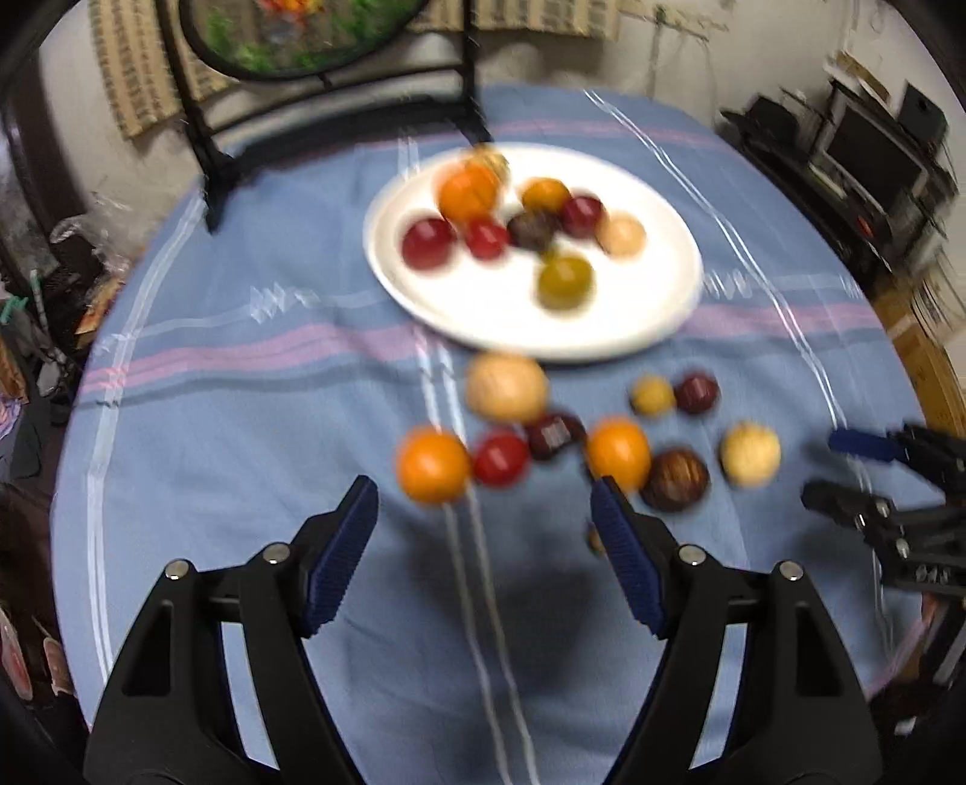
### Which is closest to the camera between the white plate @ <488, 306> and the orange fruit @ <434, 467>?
the orange fruit

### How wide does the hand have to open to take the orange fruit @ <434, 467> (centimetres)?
3.6 cm

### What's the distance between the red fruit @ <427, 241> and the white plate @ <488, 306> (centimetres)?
6.1 cm

